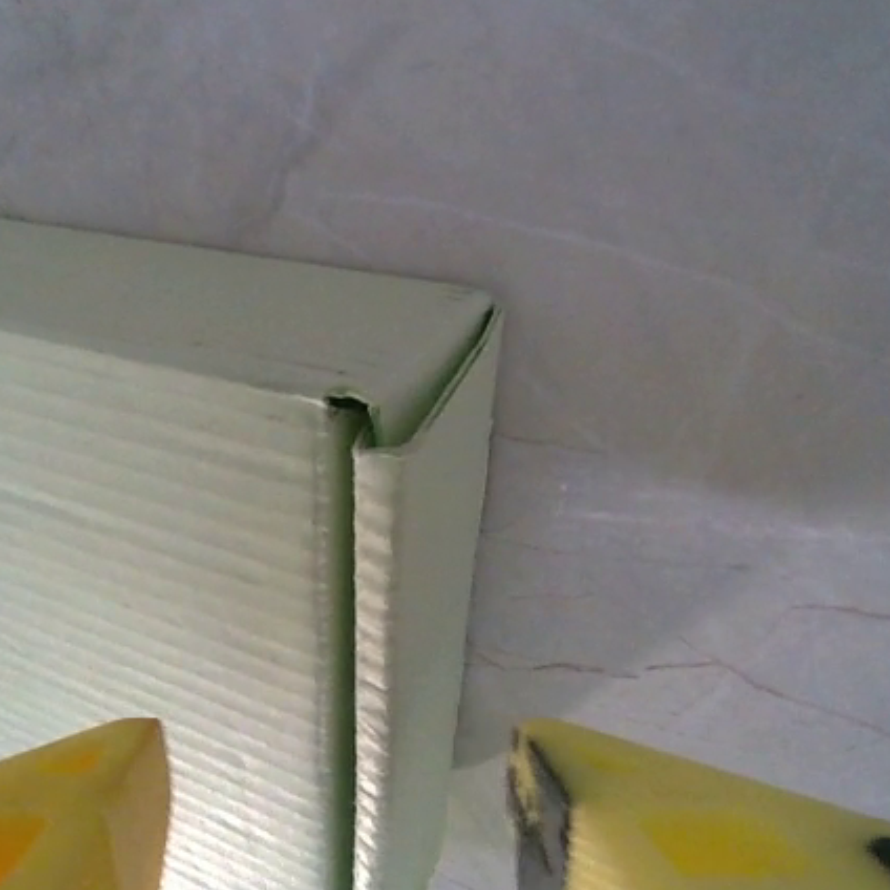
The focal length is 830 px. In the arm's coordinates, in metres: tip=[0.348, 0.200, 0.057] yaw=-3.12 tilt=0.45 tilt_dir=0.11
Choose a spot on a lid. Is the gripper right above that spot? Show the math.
Lid: at (40, 555)
Spot straight below the gripper: (348, 744)
Offset right in the picture ≈ -0.043 m
Offset up in the picture ≈ 0.015 m
Picture right, in the arm's axes = (cos(yaw), sin(yaw)) = (cos(-3.12), sin(-3.12)) = (-1.000, -0.022)
Picture up, in the arm's axes = (-sin(yaw), cos(yaw)) = (0.022, -1.000)
Move = offset right × picture right + offset up × picture up = -0.043 × (-1.000, -0.022) + 0.015 × (0.022, -1.000) = (0.043, -0.014) m
Goal = tip + move = (0.348, 0.200) + (0.043, -0.014) = (0.391, 0.186) m
Length of the move = √(0.043² + (-0.014)²) = 0.045 m
Lined up (within 0.02 m)? 0.045 ≥ 0.02, so no
